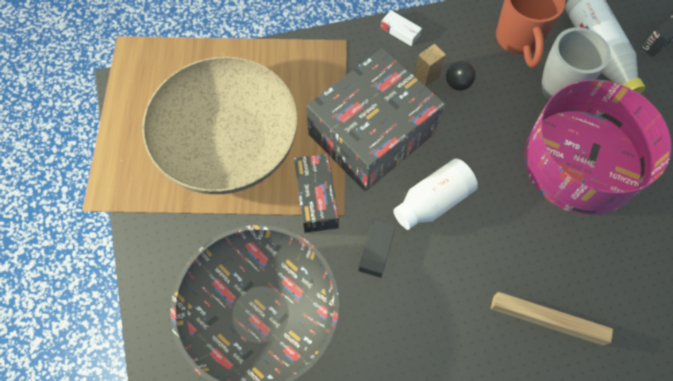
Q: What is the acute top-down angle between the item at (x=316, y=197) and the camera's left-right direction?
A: 81°
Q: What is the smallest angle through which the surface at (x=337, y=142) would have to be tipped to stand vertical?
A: 1°
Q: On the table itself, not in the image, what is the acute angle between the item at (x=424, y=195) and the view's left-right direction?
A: 36°
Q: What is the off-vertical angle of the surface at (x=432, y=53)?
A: 90°
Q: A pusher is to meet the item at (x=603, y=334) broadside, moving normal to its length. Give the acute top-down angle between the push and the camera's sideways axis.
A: 72°
